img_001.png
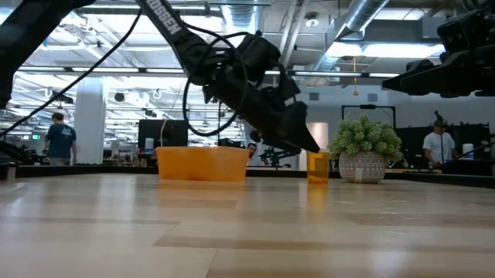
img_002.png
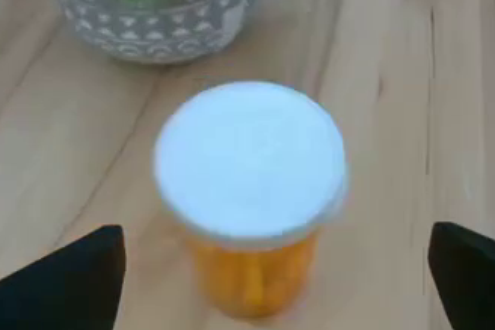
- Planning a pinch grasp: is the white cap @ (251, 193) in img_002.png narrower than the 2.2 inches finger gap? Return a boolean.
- true
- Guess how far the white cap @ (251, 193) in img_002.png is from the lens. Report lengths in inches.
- 4.3 inches
